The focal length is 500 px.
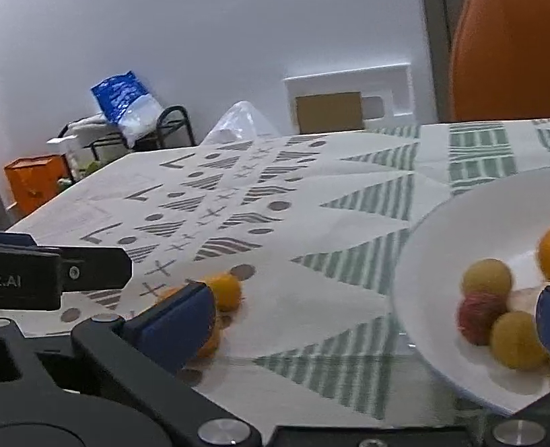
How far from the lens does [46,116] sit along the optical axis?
2.388 m

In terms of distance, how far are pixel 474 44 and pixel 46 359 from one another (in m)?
0.674

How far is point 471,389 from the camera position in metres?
0.165

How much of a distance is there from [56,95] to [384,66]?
162.5 centimetres

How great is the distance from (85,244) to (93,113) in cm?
200.6

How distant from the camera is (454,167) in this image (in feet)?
1.288

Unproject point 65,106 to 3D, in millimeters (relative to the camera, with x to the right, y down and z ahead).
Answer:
(-1060, -543, 2302)

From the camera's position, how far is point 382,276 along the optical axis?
30.0 cm

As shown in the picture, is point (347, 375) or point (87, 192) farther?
point (87, 192)

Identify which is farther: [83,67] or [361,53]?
[83,67]

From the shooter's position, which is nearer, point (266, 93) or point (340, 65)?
point (340, 65)

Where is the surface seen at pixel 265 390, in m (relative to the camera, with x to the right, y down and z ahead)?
(-0.007, 0.084, 0.244)

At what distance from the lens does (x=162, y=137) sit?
6.359 feet

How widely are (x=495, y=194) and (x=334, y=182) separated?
0.169 meters

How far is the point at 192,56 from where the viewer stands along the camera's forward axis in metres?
1.923

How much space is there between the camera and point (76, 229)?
48.5 cm

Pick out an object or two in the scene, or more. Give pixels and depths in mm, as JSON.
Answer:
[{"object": "smaller orange", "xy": [225, 292], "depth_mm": 306}]

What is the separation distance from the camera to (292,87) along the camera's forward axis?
1785mm
